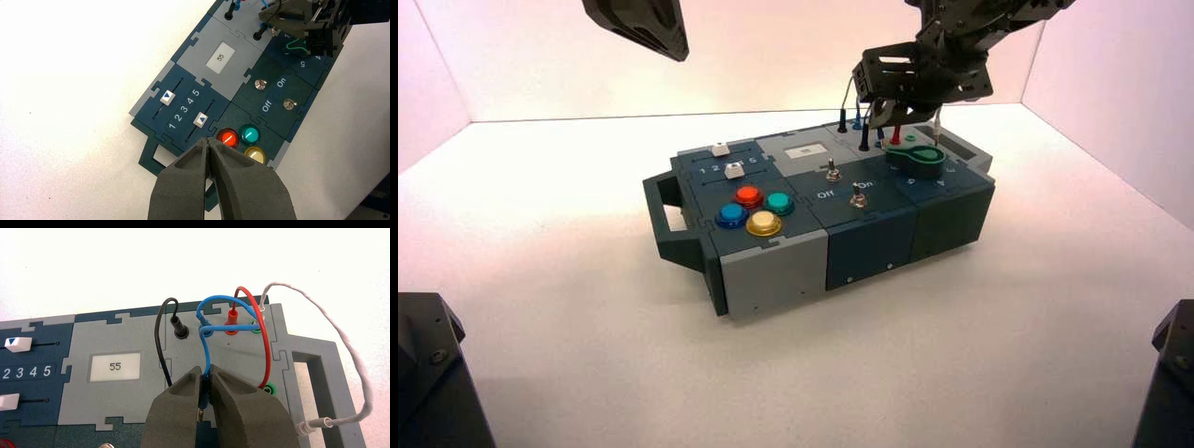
Tell me how far into the scene the grey socket panel at (138, 397) sits, measured from the camera.
(A) 11.6 cm
(B) 17.2 cm
B
How much distance separates the camera from the red plug at (231, 318)?
(A) 15.6 cm
(B) 8.7 cm
A
Length of the straight line joining the grey socket panel at (138, 397) and the display at (114, 366)?
(A) 7.8 cm
(B) 3.8 cm
B
Looking at this photo, what's the depth of the display at (114, 366)?
(A) 9.0 cm
(B) 18.5 cm
(C) 38.0 cm
B
